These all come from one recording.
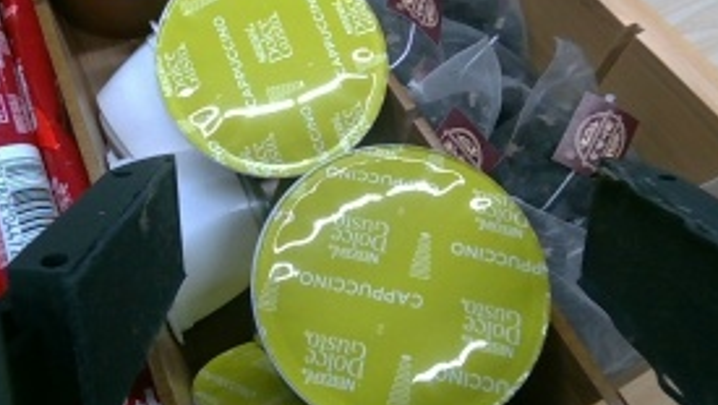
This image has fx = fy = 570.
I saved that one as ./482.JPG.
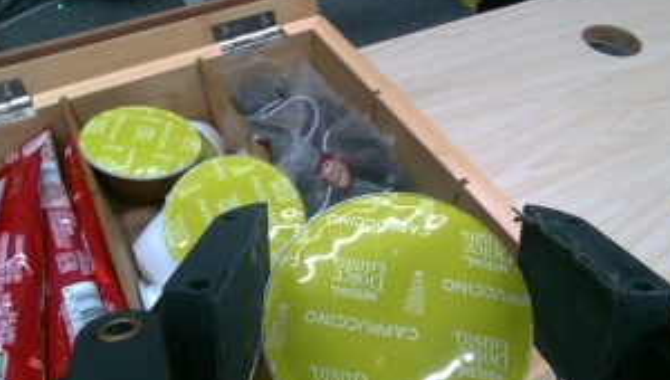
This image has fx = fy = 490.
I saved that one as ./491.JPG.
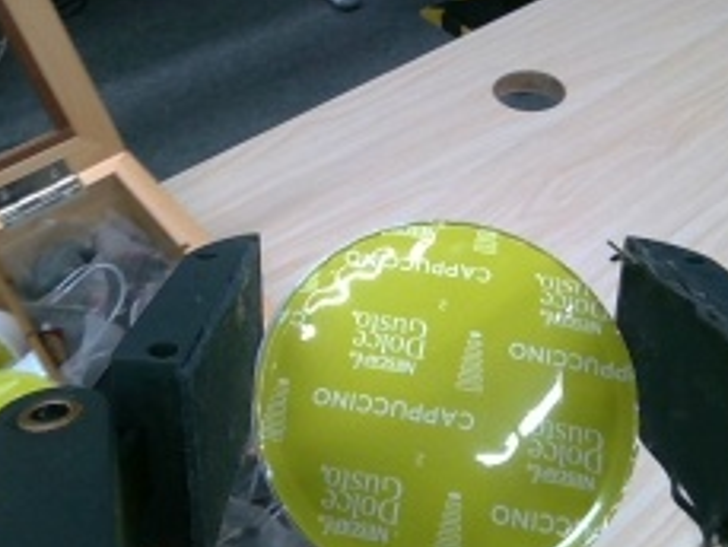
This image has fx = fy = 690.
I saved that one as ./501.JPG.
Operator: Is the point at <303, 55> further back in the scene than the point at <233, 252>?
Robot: Yes
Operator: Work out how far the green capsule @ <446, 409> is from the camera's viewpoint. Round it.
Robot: 0.09 metres
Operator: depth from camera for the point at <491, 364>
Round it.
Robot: 0.09 metres
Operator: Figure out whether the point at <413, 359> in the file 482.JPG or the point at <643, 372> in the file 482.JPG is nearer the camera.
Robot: The point at <413, 359> in the file 482.JPG
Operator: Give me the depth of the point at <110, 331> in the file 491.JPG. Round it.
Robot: 0.07 metres
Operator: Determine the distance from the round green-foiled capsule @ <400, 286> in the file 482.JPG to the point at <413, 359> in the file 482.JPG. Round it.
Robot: 0.01 metres
